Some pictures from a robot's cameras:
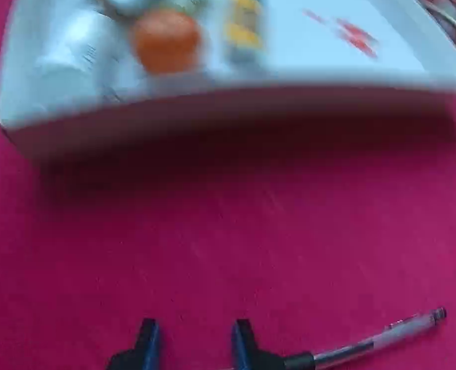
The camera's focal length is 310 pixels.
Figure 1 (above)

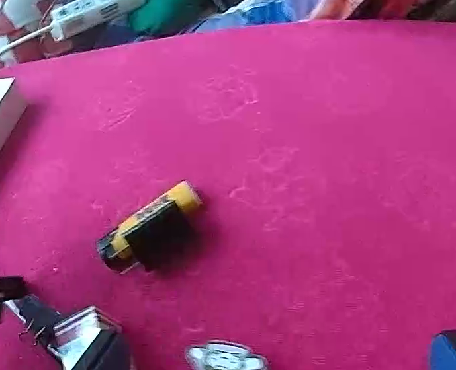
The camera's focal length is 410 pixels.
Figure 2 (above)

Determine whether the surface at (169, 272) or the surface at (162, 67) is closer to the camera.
surface at (169, 272)

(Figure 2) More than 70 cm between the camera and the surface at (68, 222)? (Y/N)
N

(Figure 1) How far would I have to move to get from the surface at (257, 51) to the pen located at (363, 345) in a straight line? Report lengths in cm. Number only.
15.3

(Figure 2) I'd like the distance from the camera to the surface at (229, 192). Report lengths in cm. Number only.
29.2

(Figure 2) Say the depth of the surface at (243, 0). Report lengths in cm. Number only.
53.3

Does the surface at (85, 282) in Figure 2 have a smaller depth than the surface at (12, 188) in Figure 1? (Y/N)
N

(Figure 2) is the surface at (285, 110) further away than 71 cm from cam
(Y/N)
N

